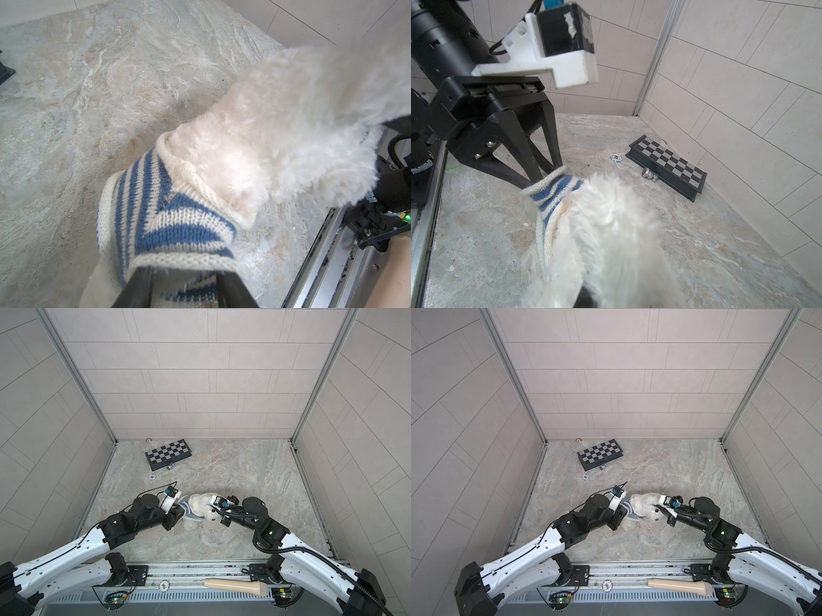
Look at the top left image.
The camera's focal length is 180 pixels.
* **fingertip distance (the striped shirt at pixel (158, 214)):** 29 millimetres
